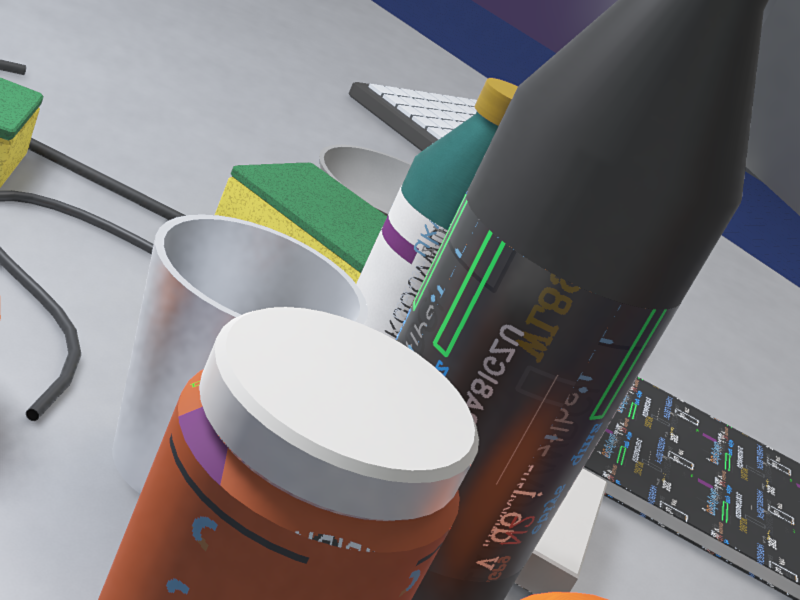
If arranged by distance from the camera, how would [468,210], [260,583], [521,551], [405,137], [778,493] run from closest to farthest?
[260,583] → [468,210] → [521,551] → [778,493] → [405,137]

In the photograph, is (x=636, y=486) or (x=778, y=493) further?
(x=778, y=493)

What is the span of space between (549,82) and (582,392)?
0.093 m

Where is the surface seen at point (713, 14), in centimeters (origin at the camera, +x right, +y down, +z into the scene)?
(8.6, -7.8, 31.5)

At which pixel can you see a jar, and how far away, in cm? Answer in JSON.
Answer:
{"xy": [299, 469], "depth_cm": 25.0}

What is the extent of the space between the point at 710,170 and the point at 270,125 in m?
0.533

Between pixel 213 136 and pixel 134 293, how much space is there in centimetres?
24.2

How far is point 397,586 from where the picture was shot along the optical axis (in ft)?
0.890

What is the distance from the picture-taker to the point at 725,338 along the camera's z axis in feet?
2.704

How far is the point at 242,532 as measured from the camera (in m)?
0.255

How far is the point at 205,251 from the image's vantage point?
425mm

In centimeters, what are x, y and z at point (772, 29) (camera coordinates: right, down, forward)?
(171.4, -124.4, 527.2)

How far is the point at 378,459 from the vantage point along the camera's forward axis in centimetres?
25.3

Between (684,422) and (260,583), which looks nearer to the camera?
(260,583)

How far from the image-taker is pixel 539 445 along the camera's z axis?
35.3cm

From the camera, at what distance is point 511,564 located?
383 mm

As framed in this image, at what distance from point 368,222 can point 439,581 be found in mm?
287

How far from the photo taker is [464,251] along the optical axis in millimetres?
348
